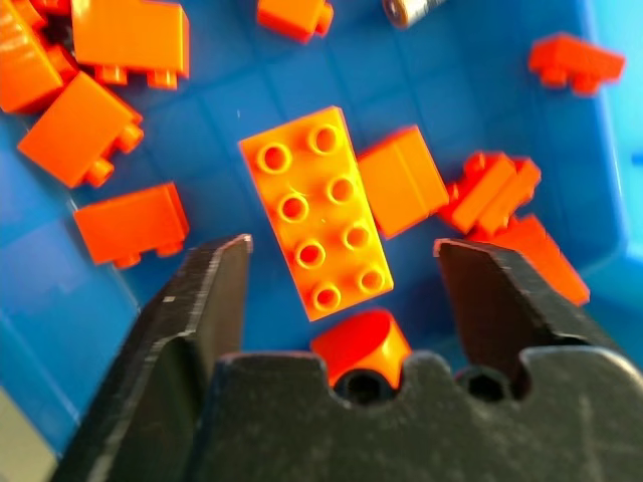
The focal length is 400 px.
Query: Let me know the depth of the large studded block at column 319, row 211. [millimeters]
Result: 113
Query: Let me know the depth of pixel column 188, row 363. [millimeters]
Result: 65
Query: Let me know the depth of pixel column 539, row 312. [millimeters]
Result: 67
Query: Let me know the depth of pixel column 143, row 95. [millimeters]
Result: 139
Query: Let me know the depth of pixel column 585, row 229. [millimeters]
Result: 171
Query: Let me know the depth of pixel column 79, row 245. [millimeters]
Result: 136
